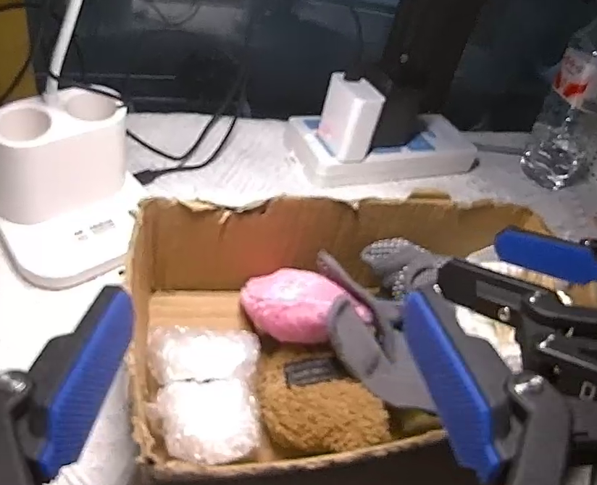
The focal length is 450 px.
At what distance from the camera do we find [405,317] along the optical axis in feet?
0.399

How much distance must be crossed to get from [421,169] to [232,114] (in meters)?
0.184

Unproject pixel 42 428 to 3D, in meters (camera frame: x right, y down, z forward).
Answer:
(-0.047, 0.037, 0.068)

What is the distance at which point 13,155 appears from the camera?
0.667ft

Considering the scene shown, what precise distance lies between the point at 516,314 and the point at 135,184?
251mm

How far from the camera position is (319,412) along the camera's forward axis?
0.179m

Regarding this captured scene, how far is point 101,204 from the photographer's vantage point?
0.269 m

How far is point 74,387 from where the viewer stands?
0.262ft

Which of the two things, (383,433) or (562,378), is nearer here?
(562,378)

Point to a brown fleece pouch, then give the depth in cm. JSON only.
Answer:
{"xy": [319, 404], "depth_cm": 18.1}

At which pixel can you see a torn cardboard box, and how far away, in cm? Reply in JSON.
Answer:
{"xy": [240, 230], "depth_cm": 22.8}

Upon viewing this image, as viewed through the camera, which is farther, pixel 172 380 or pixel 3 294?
pixel 3 294

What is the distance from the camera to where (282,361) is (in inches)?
8.12

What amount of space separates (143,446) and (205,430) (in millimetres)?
35

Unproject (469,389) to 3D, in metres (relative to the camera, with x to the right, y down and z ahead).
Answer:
(0.034, 0.030, 0.082)

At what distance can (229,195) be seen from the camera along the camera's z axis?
328 millimetres

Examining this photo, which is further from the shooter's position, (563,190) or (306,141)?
(563,190)

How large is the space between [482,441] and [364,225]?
183 mm

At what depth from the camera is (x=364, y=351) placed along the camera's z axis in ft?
0.636

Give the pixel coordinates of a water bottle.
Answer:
(569,96)
